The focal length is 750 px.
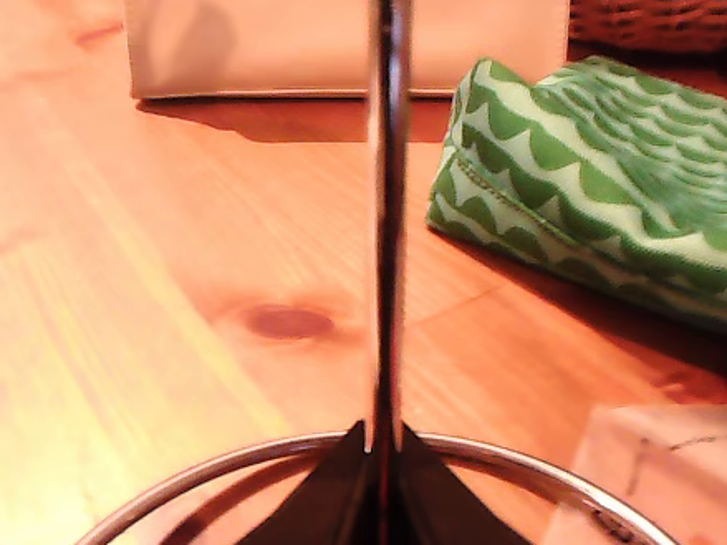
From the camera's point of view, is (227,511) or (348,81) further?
(348,81)

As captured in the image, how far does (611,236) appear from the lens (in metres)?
0.213

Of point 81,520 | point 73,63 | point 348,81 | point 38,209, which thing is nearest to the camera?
point 81,520

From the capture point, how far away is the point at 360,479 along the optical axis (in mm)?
106

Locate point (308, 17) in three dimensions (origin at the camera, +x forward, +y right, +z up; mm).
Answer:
(371, -27, 125)

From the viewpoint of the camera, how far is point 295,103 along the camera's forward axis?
39.5 cm

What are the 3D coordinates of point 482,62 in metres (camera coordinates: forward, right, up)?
(0.256, 0.040, 0.071)

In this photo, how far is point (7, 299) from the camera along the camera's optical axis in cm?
25.3

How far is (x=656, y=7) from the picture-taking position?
1.296ft

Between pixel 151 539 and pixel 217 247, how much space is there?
0.127 m

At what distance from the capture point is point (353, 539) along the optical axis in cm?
9.6

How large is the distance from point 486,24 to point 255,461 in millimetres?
262

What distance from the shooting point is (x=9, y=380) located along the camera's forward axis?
21.9 cm

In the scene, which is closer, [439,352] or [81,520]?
[81,520]

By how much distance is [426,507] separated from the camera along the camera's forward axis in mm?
96

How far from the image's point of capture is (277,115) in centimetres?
38.3

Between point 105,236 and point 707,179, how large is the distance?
0.738 feet

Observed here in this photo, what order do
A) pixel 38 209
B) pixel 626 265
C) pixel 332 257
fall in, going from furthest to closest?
pixel 38 209 > pixel 332 257 > pixel 626 265

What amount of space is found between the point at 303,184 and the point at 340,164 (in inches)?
0.92

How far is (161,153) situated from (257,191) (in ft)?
0.203

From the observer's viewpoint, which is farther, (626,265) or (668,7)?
(668,7)

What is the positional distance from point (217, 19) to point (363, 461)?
311 millimetres

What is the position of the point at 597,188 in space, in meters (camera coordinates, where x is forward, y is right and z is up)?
(0.219, 0.068, 0.025)
